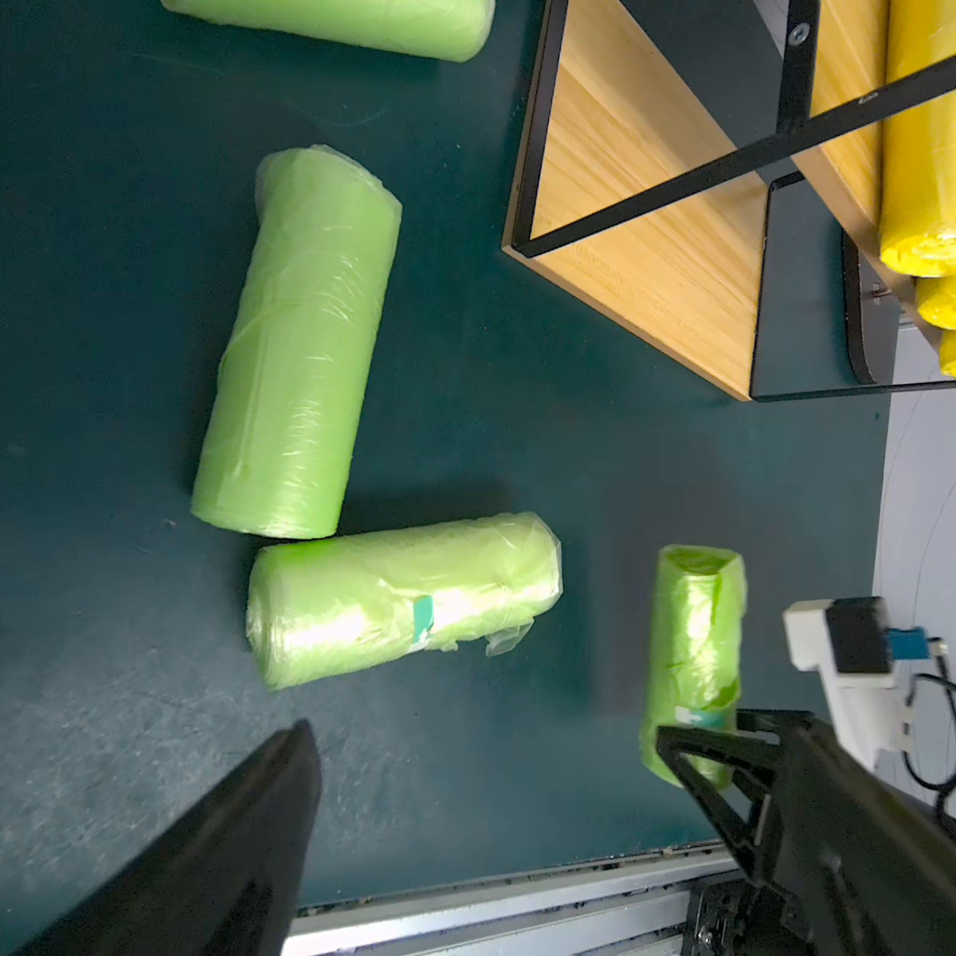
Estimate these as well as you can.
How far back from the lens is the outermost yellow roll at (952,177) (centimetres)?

20.1

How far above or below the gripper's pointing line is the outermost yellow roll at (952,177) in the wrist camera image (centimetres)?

up: 8.7

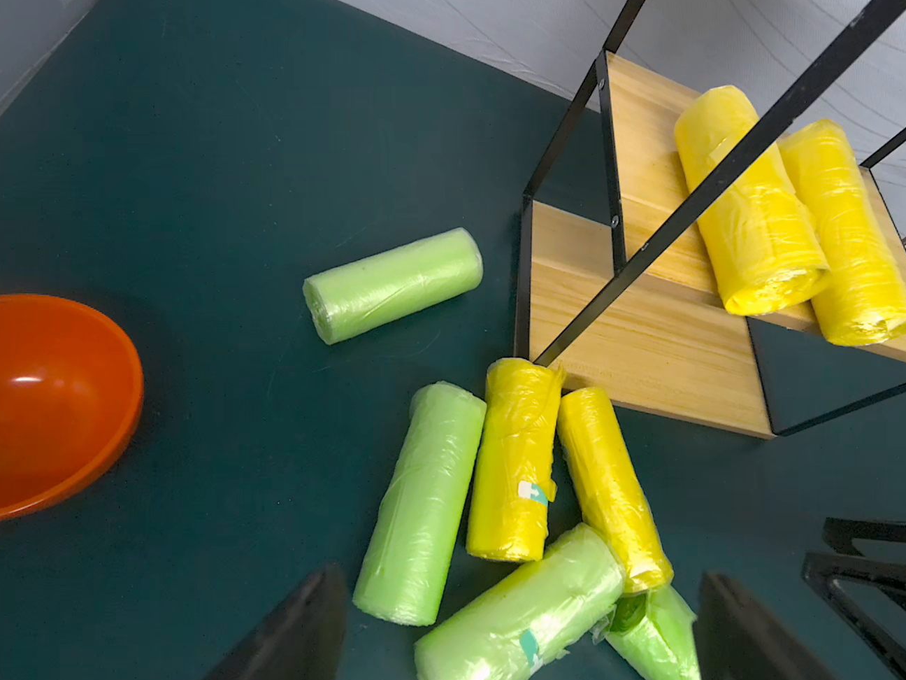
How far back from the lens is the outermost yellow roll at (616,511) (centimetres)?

33.4

